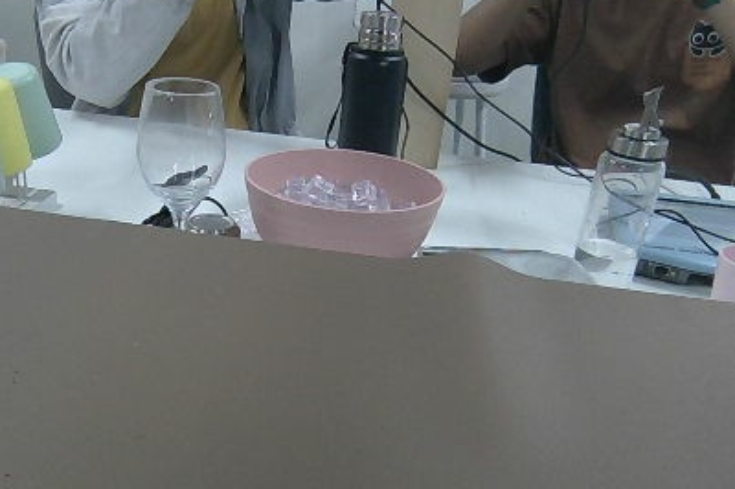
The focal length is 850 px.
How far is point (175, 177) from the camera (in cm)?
71.4
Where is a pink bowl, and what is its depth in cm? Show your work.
Location: (379, 234)
Endpoints: (249, 188), (435, 212)
Size in pixels = sqrt((435 - 249)^2 + (212 - 188)^2) = 188 px
Physical size: about 17.1 cm
Depth = focal length * physical size / size in pixels = 850 * 17.1 / 188 = 77.3 cm
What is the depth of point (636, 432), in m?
0.456
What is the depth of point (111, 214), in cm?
96.8
